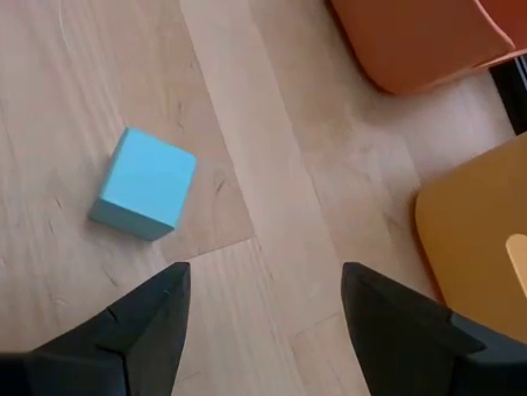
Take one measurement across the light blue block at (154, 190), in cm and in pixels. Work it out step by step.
Physical span ≈ 2.9 cm
Endpoints: (108, 172), (184, 202)
Span in pixels = sqrt((184 - 108)^2 + (202 - 172)^2) = 82 px
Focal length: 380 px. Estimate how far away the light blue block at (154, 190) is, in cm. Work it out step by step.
Depth = focal length * physical span / span in pixels = 380 * 2.9 / 82 = 13.4 cm
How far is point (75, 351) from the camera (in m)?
0.06
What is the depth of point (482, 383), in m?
0.05
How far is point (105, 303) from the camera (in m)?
0.15
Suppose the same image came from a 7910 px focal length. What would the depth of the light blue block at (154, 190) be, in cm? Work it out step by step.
Depth = focal length * physical span / span in pixels = 7910 * 2.9 / 82 = 279.7 cm
